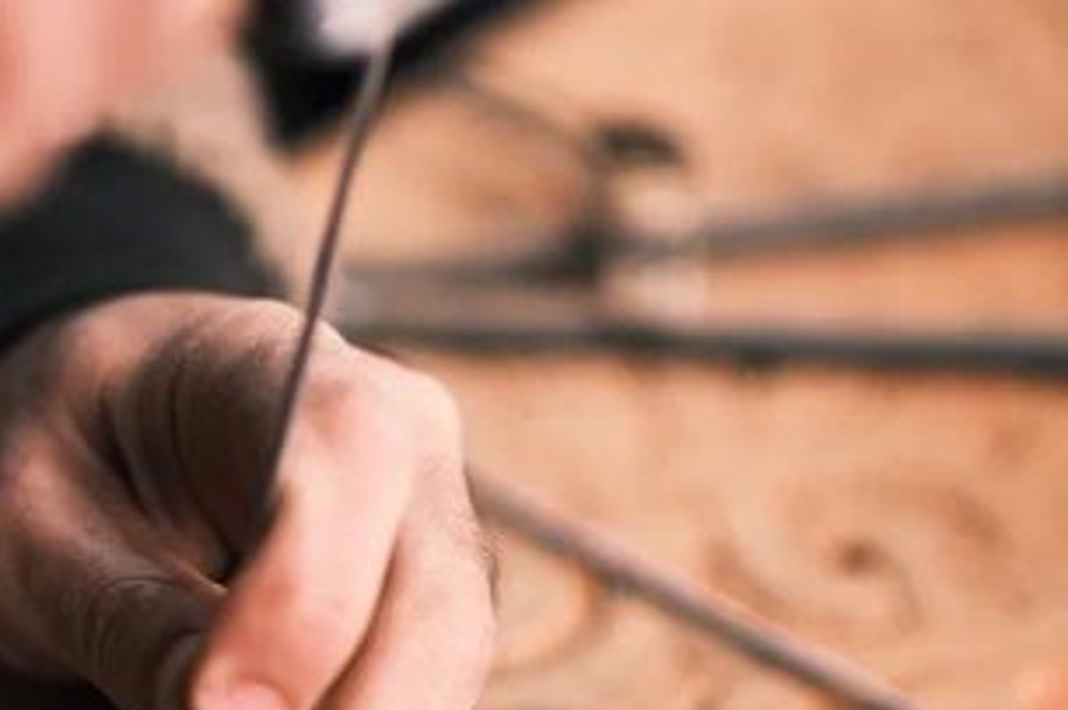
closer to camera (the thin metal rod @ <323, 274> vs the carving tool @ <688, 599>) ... thin metal rod
